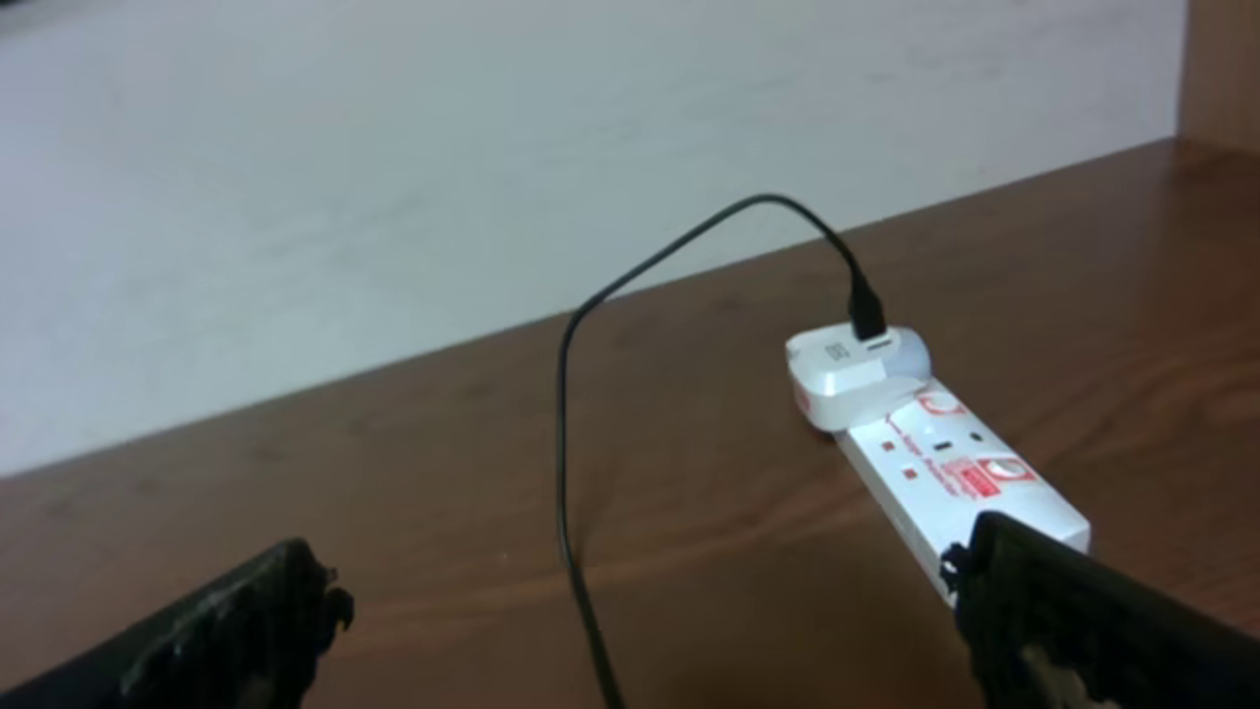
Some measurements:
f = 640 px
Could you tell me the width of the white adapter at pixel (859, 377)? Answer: Maybe 6.9 centimeters.
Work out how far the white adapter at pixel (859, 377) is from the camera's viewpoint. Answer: 32.5 centimeters.
